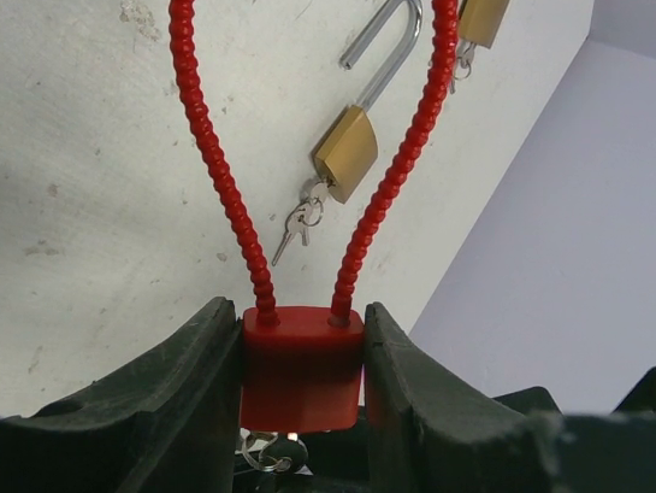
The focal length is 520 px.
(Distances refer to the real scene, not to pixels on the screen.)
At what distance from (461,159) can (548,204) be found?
11.22 inches

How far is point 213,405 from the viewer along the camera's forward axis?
101 millimetres

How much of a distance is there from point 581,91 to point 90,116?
828mm

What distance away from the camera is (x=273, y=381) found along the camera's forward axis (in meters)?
0.14

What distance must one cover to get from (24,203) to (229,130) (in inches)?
4.15

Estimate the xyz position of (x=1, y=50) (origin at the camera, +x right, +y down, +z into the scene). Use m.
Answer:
(-0.105, -0.063, 0.164)

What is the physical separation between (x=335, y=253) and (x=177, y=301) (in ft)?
0.55

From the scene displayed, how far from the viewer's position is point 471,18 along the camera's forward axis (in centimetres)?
40.7

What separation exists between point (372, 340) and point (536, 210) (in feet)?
2.52

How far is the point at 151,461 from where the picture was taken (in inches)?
2.61

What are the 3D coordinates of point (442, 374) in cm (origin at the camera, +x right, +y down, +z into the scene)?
(2.0, 2.2, 9.1)

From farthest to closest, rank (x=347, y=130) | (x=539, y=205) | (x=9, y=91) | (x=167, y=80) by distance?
(x=539, y=205)
(x=347, y=130)
(x=167, y=80)
(x=9, y=91)

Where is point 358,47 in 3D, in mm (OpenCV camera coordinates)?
(18, -119, 314)

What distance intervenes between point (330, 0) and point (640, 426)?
0.29 m

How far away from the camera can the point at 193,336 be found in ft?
0.36

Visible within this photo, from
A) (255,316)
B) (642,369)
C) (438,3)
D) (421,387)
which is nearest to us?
(421,387)

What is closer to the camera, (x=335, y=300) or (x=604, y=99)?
(x=335, y=300)

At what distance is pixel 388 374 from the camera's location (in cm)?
9.1

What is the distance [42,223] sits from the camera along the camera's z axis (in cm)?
20.5

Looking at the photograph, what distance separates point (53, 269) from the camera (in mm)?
219

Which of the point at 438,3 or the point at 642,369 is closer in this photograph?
the point at 438,3

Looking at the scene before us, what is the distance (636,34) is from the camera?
784 millimetres

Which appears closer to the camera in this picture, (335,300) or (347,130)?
(335,300)
